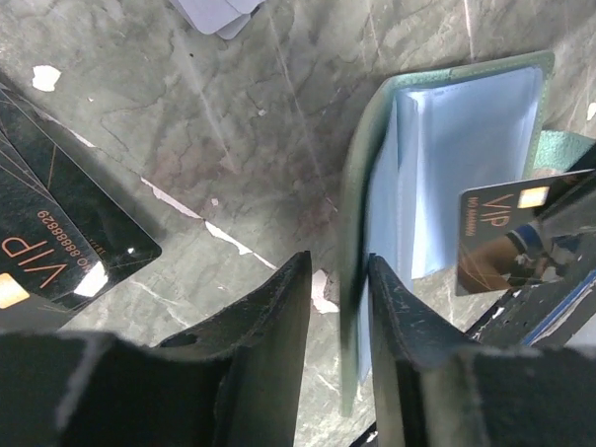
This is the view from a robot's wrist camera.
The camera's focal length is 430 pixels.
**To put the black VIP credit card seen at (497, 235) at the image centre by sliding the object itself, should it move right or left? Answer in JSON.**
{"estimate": "left"}

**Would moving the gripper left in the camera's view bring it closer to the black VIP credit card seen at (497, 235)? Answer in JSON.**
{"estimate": "no"}

